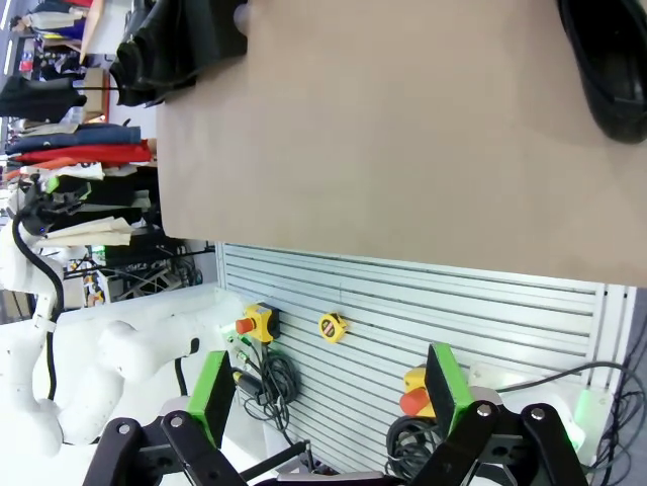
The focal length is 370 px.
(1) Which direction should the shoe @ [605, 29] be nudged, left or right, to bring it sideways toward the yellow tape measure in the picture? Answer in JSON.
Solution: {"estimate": "left"}
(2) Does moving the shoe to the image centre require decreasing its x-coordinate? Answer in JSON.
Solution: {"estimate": "yes"}
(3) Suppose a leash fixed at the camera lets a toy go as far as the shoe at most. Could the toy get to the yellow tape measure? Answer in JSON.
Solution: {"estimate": "no"}
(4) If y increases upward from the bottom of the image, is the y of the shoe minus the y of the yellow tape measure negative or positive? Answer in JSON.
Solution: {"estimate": "positive"}
